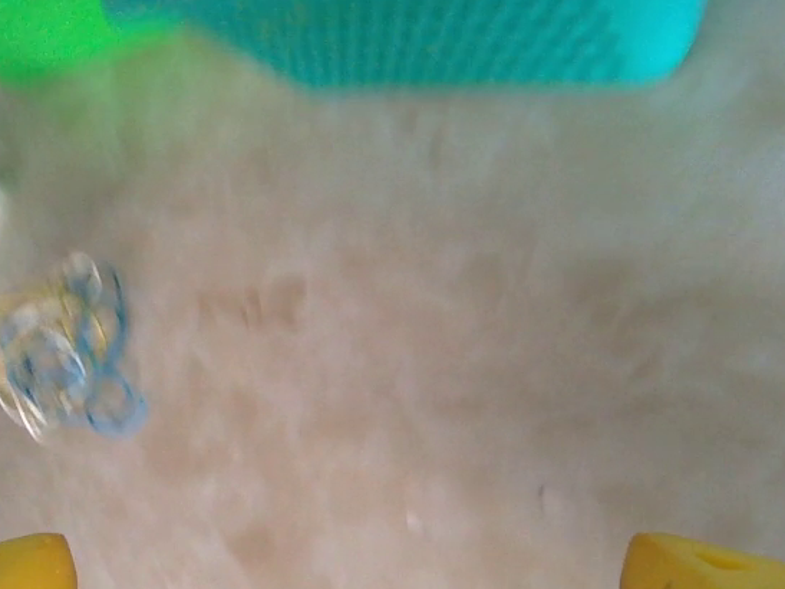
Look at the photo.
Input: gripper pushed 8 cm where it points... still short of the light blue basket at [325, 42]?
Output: Yes
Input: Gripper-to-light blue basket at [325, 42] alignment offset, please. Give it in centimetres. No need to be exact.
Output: 1 cm to the left, then 9 cm up
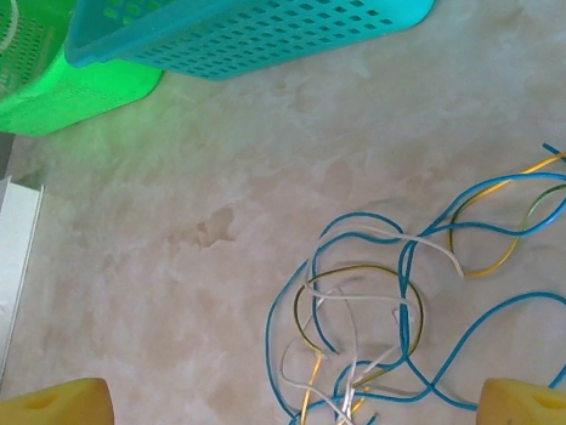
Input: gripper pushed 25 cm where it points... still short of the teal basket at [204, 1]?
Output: No
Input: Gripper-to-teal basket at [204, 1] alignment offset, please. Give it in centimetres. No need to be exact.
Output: 4 cm to the left, then 7 cm up
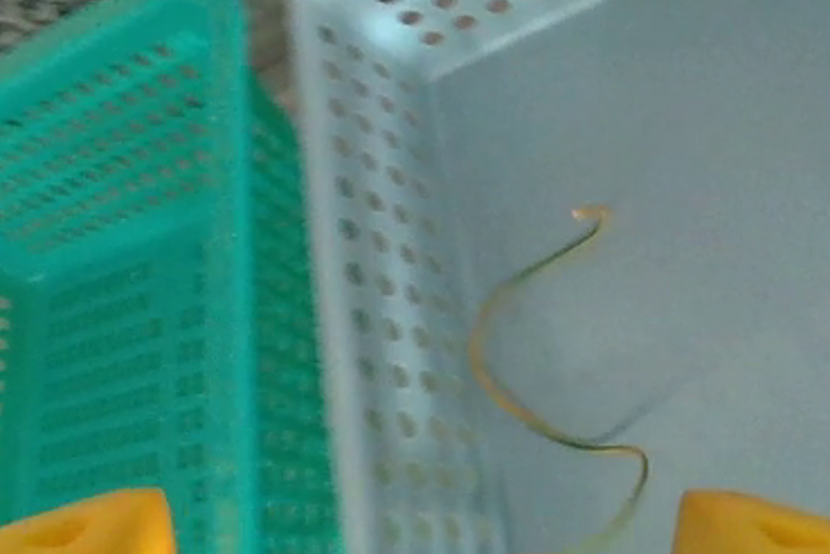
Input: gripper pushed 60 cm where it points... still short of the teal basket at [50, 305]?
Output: No
